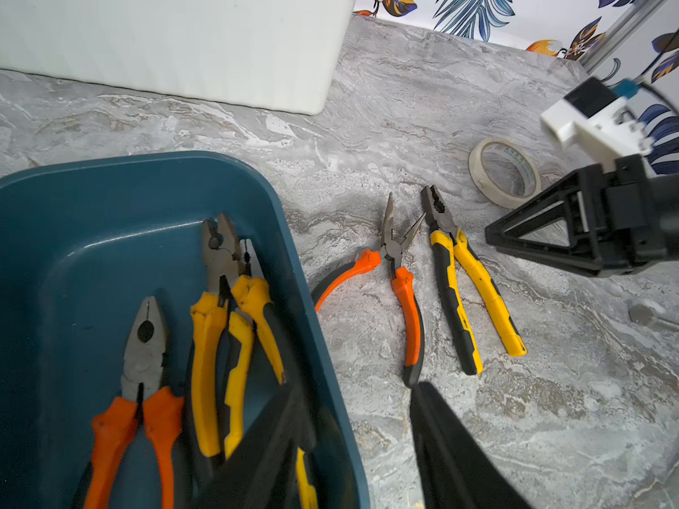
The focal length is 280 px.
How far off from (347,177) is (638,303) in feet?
1.192

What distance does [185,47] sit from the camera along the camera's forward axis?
230 millimetres

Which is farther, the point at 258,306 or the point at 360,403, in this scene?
the point at 360,403

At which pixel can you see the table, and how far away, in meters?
(573, 418), 0.253 meters

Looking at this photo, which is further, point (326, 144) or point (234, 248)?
point (326, 144)

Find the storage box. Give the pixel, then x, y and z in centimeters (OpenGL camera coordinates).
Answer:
[43, 198], at (-17.2, 3.1, -17.6)

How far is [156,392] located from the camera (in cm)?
18.3

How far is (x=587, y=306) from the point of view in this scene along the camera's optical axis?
307 millimetres

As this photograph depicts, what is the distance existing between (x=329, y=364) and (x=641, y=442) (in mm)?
325

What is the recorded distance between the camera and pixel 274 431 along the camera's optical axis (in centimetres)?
7.1

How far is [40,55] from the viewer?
9.20 inches

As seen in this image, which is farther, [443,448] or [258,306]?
[258,306]

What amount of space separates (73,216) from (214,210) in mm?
83

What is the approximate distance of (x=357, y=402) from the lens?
218 mm

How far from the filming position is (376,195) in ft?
0.970

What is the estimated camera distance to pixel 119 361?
0.640 feet

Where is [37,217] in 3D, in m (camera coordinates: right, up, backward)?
(-0.180, 0.021, -0.181)

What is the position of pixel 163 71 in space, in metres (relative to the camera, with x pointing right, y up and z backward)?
(-0.152, 0.149, -0.249)

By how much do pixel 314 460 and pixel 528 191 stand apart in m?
0.367
